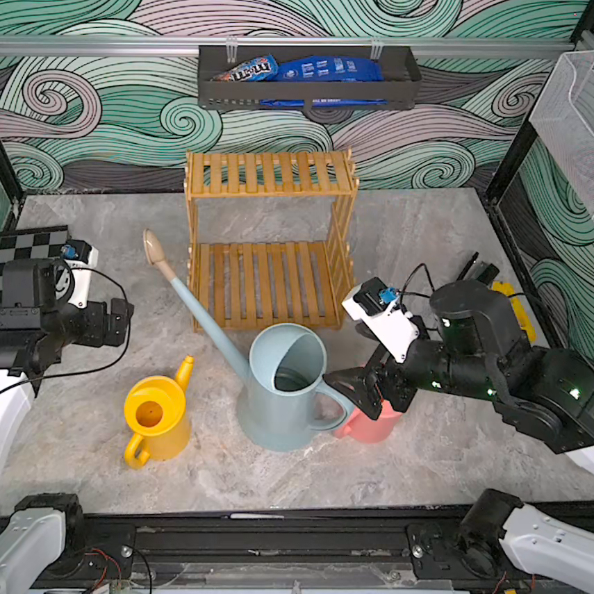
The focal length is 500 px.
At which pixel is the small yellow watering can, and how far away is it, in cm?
(158, 422), 75.9 cm
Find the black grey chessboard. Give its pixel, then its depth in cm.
(45, 244), 108.8 cm
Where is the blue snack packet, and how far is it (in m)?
(367, 69), 0.940 m
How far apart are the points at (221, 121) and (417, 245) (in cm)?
52.3
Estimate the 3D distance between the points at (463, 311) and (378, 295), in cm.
9.5
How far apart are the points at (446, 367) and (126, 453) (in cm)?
47.9
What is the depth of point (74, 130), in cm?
113.9
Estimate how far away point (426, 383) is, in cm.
55.2
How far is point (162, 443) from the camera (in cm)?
82.2
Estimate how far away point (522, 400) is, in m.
0.459
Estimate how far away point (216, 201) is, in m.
1.214
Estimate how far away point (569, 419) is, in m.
0.429
